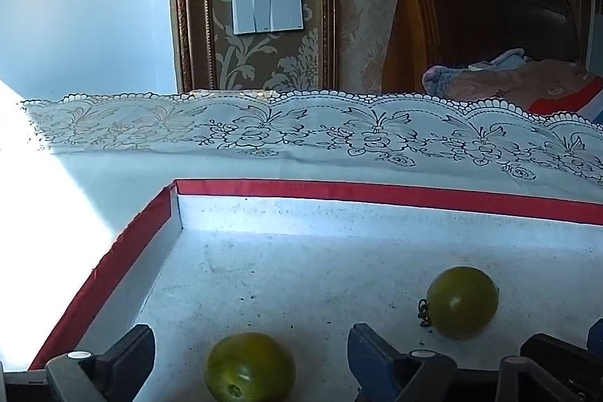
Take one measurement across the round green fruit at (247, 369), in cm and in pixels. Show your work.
Physical size ≈ 3.2 cm
Opposite edges: (205, 379), (292, 359)
Size in pixels = √((292 - 205)² + (379 - 359)²) = 89 px
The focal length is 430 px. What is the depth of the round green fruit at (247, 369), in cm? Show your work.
Distance from the camera = focal length × physical size / size in pixels = 430 × 3.2 / 89 = 15.5 cm
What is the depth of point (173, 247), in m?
0.252
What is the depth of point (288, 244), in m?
0.250
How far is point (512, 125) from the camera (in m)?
0.447
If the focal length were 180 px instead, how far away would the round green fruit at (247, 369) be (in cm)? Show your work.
Distance from the camera = focal length × physical size / size in pixels = 180 × 3.2 / 89 = 6.5 cm
